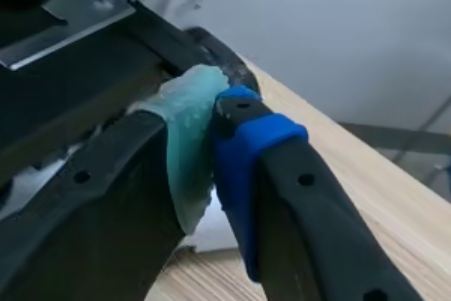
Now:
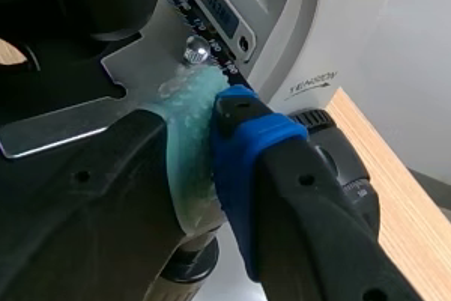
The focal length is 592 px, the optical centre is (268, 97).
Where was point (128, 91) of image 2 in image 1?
[68, 21]
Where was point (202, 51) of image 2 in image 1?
out of view
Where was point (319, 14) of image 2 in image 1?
out of view
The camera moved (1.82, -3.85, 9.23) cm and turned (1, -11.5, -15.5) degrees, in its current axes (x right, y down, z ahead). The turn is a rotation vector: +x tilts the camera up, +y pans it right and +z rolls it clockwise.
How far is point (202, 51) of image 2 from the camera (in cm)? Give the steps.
Same point in image 1: out of view, so can't triangulate
Depth ~ 19.0 cm
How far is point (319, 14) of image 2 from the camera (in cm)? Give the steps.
Same point in image 1: out of view, so can't triangulate
Depth ~ 19.0 cm
